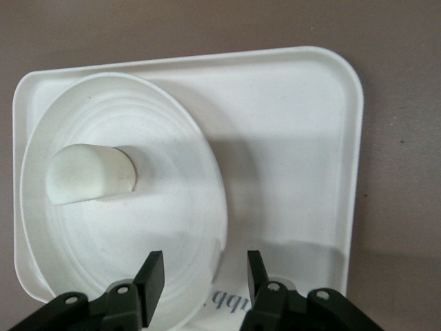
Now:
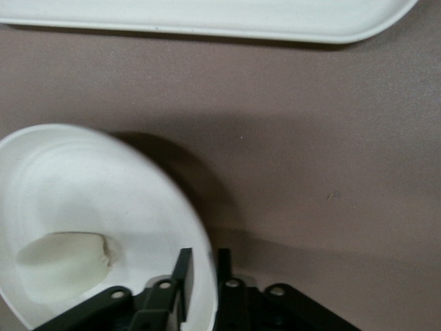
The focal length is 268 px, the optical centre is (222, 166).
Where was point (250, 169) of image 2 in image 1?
out of view
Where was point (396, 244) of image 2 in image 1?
out of view
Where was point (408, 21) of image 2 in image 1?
out of view
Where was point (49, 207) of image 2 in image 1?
out of view
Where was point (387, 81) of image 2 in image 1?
out of view
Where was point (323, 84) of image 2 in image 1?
out of view
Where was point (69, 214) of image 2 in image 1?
out of view
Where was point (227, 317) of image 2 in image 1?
on the gripper
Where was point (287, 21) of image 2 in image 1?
out of view
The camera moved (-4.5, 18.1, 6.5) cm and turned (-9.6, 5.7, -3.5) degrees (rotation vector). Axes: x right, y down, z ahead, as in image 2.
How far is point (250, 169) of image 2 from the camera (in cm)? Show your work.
In image 1: out of view, so can't triangulate
Estimated depth: about 16.9 cm
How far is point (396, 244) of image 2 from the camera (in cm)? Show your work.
In image 1: out of view, so can't triangulate
Estimated depth: about 15.2 cm
